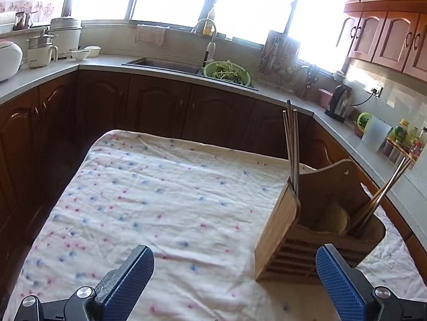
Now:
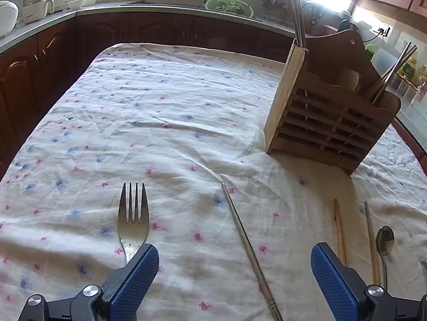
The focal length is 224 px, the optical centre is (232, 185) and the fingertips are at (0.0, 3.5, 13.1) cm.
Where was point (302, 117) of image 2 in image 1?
[290, 257]
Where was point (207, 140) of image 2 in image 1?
[202, 272]
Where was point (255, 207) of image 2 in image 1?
out of view
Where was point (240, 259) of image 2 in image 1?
out of view
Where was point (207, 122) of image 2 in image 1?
[202, 249]
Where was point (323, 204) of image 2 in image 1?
out of view
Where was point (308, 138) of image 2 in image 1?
[294, 270]
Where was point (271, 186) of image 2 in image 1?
[258, 317]
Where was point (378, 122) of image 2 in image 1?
[361, 252]
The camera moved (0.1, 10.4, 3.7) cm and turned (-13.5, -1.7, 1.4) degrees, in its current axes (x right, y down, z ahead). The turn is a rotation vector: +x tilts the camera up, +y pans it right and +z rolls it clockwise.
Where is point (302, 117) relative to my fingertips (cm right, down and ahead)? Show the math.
Same point in image 1: (290, 257)
Lens distortion: too large to triangulate
Estimated depth: about 24.6 cm
Right of the camera: about 8.2 cm
Down from the camera: about -7.9 cm
Offset = (right, down, depth) - fingertips = (8.2, -7.9, 24.6) - (0.0, 3.5, 13.1) = (8.2, -11.4, 11.5) cm
Is that point where the fingertips would close? no
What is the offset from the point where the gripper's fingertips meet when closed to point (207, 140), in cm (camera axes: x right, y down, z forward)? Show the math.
Same point in image 1: (202, 272)
Lens distortion: too large to triangulate
Estimated depth: about 27.0 cm
Right of the camera = (x - centre x) * depth / focal length = (207 - 232) * 27.0 / 224 = -3.0 cm
Down from the camera = (y - centre y) * depth / focal length = (140 - 185) * 27.0 / 224 = -5.4 cm
Offset = (right, down, depth) - fingertips = (-3.0, -5.4, 27.0) - (0.0, 3.5, 13.1) = (-3.0, -8.9, 13.9) cm
Is that point where the fingertips would close? no
